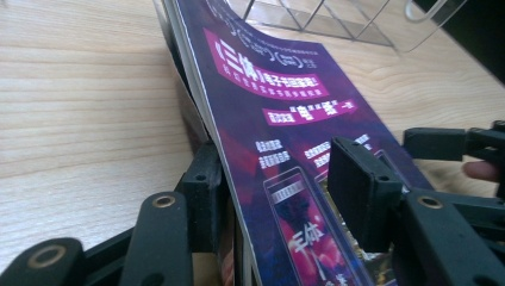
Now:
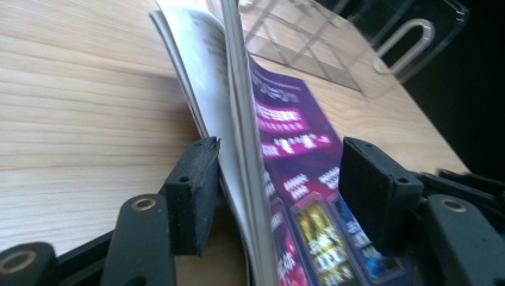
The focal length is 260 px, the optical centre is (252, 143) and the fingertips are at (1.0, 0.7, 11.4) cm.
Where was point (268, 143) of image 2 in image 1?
[283, 111]
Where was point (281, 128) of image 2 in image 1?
[297, 95]
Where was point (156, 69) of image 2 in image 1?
[156, 57]
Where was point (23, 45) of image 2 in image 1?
[22, 53]
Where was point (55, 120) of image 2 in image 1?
[57, 122]
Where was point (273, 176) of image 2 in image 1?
[290, 145]
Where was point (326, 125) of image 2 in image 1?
[351, 89]
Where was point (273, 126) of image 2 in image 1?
[288, 94]
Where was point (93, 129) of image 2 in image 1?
[95, 126]
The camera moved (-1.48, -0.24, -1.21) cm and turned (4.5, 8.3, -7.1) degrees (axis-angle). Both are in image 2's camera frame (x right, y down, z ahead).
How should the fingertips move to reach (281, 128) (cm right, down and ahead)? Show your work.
Same point in image 1: (297, 95)
Lens distortion: small
Without the rotation = (297, 95) rotated by (-4.5, -8.3, 7.1) degrees = (263, 120)
Shift in x = 263 - 281 = -18 px
Pixels from centre = 263 - 252 = 11 px
Depth = (focal length * move right - pixels from centre * move ahead) / shift = (260 * (-1.48) - 11 * (-1.21)) / (-18) = (-384.8 - (-13.31)) / (-18) = -371.49 / (-18) = 20.6 cm
Right of the camera = (x - centre x) * depth / focal length = (281 - 252) * 20.6 / 260 = 2.3 cm
Down from the camera = (y - centre y) * depth / focal length = (128 - 143) * 20.6 / 260 = -1.2 cm
Offset = (right, down, depth) - fingertips = (2.3, -1.2, 20.6) - (1.0, 0.7, 11.4) = (1.3, -1.9, 9.2) cm
Between the fingers? no
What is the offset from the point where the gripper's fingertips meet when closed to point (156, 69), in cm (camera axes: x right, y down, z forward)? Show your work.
Same point in image 1: (156, 57)
Lens distortion: small
Without the rotation = (156, 57) rotated by (-4.5, -8.3, 7.1) degrees = (125, 61)
Shift in x = 125 - 156 = -31 px
Pixels from centre = 125 - 252 = -127 px
Depth = (focal length * move right - pixels from centre * move ahead) / shift = (260 * (-1.48) - (-127) * (-1.21)) / (-31) = (-384.8 - 153.67) / (-31) = -538.47 / (-31) = 17.4 cm
Right of the camera = (x - centre x) * depth / focal length = (156 - 252) * 17.4 / 260 = -6.4 cm
Down from the camera = (y - centre y) * depth / focal length = (69 - 143) * 17.4 / 260 = -5.0 cm
Offset = (right, down, depth) - fingertips = (-6.4, -5.0, 17.4) - (1.0, 0.7, 11.4) = (-7.4, -5.7, 6.0) cm
Between the fingers? no
